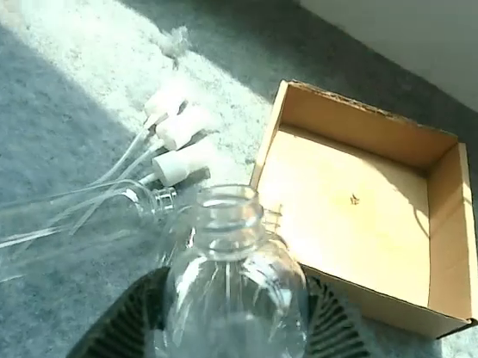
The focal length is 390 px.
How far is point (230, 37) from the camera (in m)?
0.393
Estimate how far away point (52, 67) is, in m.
0.325
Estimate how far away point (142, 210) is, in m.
0.271
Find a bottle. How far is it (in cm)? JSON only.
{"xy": [29, 237], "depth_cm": 24.6}
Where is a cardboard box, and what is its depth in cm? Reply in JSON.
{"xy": [364, 189], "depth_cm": 31.9}
